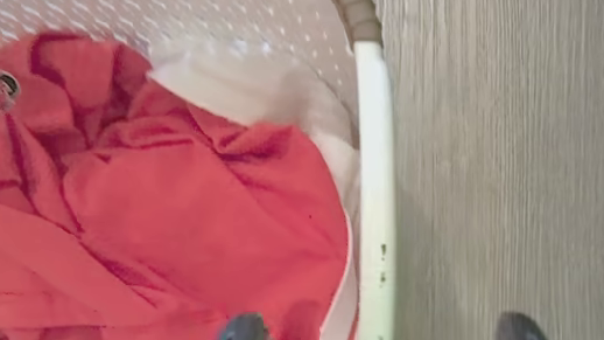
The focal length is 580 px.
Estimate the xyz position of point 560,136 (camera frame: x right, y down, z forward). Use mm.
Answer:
(153, -20, 327)

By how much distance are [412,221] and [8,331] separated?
22.7 centimetres

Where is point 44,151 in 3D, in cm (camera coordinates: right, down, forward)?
(-13.1, -0.8, 31.7)

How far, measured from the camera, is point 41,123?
12.44 inches

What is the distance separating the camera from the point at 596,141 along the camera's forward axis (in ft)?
1.053

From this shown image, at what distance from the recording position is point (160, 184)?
11.53 inches

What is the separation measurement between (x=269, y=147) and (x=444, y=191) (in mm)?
116

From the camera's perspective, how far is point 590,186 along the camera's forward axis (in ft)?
1.041

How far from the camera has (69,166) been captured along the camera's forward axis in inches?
12.55

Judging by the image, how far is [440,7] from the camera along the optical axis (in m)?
0.361

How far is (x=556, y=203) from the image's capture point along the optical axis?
1.053 ft

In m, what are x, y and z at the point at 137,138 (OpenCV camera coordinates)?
(-0.083, -0.015, 0.310)

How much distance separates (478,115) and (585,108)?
0.205 feet

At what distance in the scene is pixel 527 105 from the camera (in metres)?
0.336

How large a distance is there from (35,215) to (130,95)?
0.256 feet

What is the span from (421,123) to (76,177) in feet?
0.641

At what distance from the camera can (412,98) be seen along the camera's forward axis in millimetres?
356

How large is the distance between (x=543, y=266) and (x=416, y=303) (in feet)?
0.255
